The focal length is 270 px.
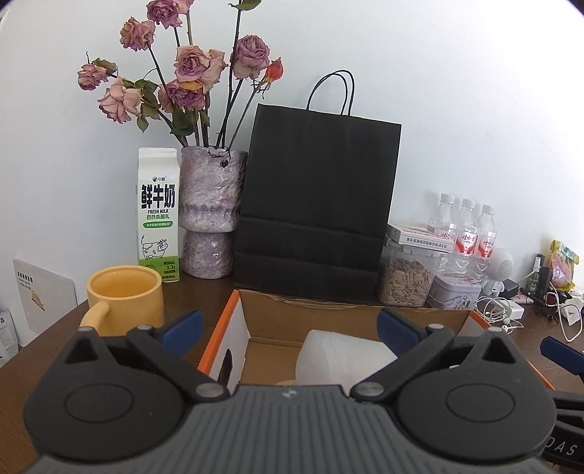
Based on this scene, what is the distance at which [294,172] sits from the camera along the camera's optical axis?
443 mm

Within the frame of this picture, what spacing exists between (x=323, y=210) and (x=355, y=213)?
55 mm

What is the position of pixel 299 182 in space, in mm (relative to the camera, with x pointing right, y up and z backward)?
(15, 102, -445)

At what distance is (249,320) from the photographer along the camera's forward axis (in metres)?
0.318

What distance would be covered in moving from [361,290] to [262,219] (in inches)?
8.45

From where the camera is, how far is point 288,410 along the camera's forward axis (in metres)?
0.052

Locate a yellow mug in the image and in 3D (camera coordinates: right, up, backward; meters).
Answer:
(124, 299), at (-0.168, -0.057, -0.236)

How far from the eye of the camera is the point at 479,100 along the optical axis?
469mm

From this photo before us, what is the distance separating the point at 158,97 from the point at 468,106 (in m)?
0.679

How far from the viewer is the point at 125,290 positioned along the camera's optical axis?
0.983ft

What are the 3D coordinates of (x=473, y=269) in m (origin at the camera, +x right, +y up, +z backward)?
(0.426, -0.061, -0.528)

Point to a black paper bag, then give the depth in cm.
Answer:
(318,197), 44.8 cm

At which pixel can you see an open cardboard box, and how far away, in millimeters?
(321,310), 315 millimeters

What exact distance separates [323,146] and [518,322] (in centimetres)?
55.2

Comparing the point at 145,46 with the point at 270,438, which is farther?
the point at 145,46

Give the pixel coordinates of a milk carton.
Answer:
(159,215)

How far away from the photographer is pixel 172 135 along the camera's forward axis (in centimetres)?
52.8

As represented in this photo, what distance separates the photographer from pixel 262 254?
47.4 centimetres

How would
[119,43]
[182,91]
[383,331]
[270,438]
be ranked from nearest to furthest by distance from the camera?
[270,438] → [383,331] → [182,91] → [119,43]

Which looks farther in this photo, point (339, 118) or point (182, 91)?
point (339, 118)

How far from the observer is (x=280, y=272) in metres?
0.477
